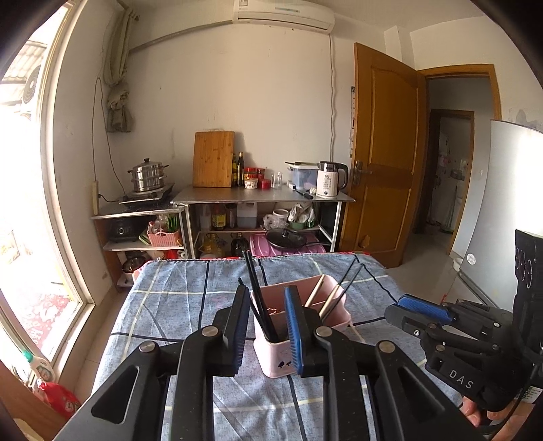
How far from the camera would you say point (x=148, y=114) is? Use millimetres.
~1260 millimetres
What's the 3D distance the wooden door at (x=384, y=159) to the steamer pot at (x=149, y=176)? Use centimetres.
~170.3 centimetres
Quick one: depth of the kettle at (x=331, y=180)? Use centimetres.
~126.6 centimetres
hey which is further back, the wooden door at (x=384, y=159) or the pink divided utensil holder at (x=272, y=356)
The wooden door
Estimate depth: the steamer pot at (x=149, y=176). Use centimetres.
~119.9 centimetres
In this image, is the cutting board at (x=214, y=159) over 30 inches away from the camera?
Yes
